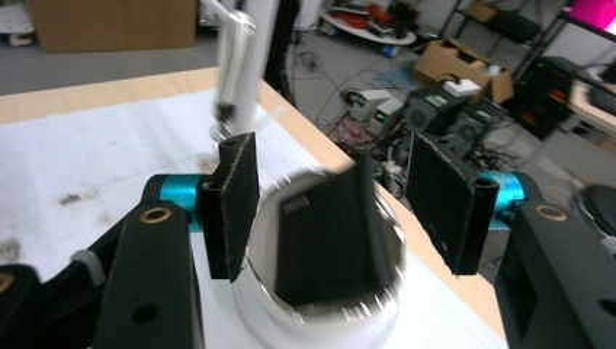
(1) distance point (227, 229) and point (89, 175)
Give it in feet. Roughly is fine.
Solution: 1 ft.
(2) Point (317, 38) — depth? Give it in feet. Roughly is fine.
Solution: 9 ft.
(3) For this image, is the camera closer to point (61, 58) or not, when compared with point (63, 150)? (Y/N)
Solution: N.
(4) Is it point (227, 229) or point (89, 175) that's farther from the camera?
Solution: Point (89, 175).
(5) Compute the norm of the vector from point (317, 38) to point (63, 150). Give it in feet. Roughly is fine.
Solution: 8 ft.
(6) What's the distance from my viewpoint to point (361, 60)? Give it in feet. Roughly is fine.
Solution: 8 ft.
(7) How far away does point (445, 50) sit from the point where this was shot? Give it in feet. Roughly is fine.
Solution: 8 ft.
